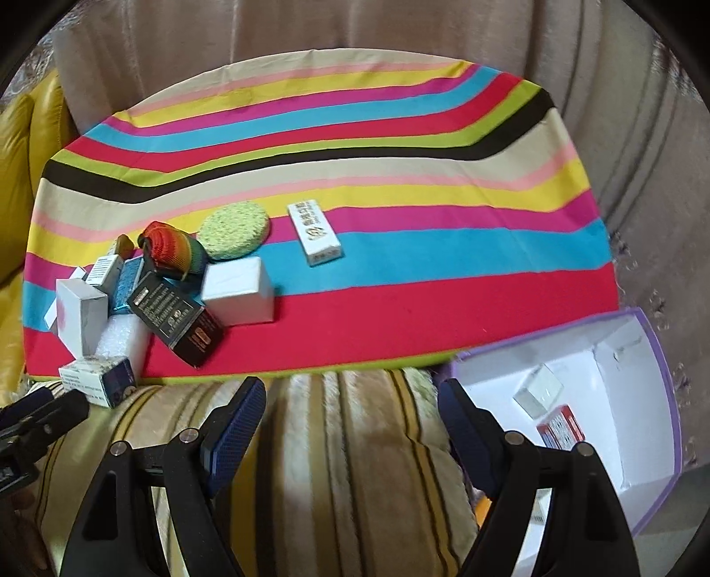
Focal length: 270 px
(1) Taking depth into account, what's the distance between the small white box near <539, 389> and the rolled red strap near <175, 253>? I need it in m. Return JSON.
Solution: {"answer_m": 0.371}
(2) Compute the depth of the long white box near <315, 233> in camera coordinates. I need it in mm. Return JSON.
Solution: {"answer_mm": 233}
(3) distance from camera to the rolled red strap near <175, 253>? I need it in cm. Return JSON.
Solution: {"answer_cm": 18.3}
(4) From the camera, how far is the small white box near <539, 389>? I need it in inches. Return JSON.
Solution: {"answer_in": 9.2}
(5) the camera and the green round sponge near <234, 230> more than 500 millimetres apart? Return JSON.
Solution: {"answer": false}
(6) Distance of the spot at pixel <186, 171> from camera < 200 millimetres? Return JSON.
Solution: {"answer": false}
